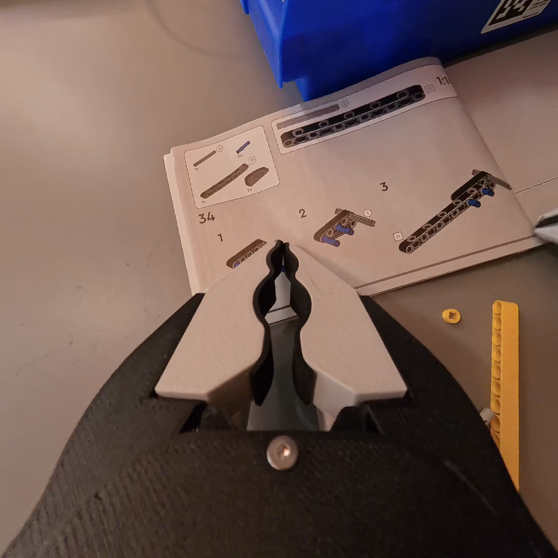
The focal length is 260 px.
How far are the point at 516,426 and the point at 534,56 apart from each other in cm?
22.3

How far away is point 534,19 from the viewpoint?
156mm

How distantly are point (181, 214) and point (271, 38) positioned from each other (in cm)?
10.5

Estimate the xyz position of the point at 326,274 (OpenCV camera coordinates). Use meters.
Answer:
(0.020, -0.002, 0.107)

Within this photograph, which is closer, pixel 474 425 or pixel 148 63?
pixel 474 425

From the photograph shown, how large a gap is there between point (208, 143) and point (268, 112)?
46 mm

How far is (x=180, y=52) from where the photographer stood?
0.190 m

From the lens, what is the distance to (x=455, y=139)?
0.150 meters

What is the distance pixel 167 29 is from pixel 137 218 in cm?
15.1

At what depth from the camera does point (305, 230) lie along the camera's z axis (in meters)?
0.152

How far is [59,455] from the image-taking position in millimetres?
143

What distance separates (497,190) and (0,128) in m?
0.328

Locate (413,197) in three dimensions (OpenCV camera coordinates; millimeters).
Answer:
(78, -48, 148)

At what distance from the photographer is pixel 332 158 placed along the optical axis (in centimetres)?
15.7

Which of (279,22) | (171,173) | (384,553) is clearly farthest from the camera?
(171,173)

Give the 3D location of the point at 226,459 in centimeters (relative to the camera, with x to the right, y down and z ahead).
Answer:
(-1.0, 3.3, 5.0)

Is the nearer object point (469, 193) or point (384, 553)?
point (384, 553)

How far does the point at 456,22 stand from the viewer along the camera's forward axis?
0.464ft

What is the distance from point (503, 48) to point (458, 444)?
242 millimetres

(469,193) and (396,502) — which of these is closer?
(396,502)

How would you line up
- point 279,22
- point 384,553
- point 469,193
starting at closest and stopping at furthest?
1. point 384,553
2. point 279,22
3. point 469,193

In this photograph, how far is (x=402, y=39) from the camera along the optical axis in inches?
5.56

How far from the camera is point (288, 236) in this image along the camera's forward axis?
6.00 inches
